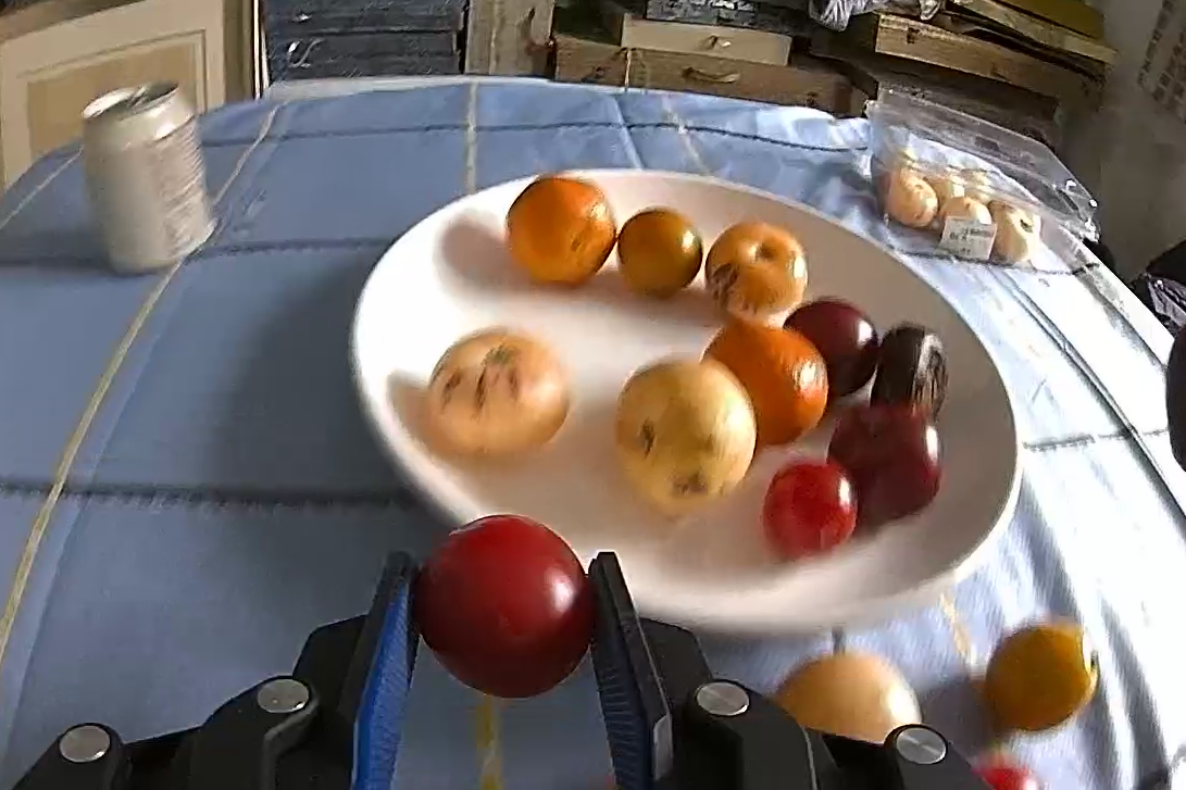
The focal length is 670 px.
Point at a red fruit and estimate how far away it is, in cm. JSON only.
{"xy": [503, 596], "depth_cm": 10.6}
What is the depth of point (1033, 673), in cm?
13.7
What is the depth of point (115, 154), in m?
0.27
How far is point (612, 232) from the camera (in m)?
0.28
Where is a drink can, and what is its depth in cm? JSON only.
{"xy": [141, 140], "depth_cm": 26.8}
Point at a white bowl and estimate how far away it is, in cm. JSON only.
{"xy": [449, 277], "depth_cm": 28.0}
